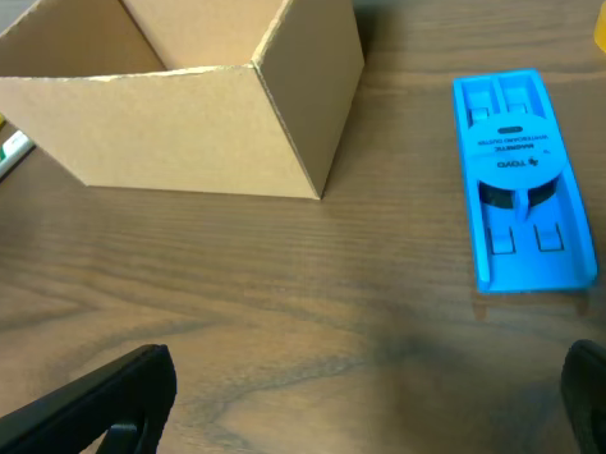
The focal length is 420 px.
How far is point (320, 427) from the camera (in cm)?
18.7
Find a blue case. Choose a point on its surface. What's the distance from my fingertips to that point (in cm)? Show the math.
Where the fingertips would meet: at (362, 374), depth ≈ 9.5 cm
Blue case: at (533, 248), depth ≈ 20.4 cm
Forward = object depth − fingertip depth = 20.4 − 9.5 = 10.9 cm
Right of the fingertips ≈ 8.4 cm
Down from the fingertips ≈ -2.2 cm
Total distance = √(forward² + right² + down²) = √(10.9² + 8.4² + (-2.2)²) = 13.9 cm
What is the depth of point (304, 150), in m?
0.23
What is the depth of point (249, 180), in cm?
25.7
